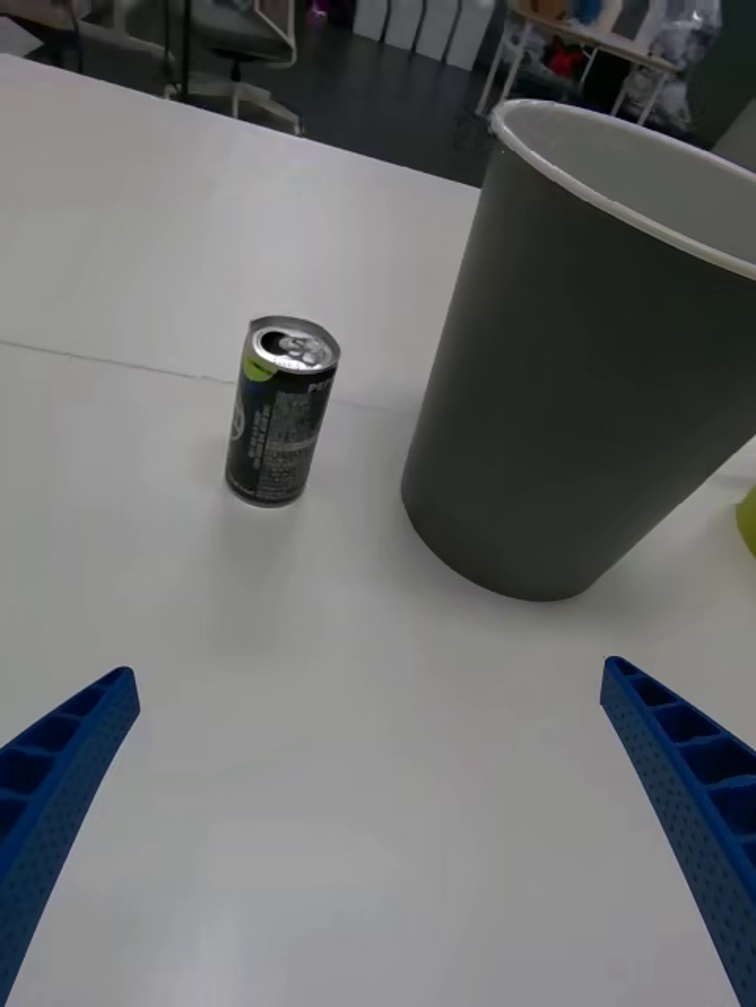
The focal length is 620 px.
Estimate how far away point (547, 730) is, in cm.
33.5
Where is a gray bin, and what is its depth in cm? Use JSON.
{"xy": [599, 331], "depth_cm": 25.9}
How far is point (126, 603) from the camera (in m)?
0.318
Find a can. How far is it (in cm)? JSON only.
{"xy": [284, 379], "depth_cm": 31.9}
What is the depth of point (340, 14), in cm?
486.5
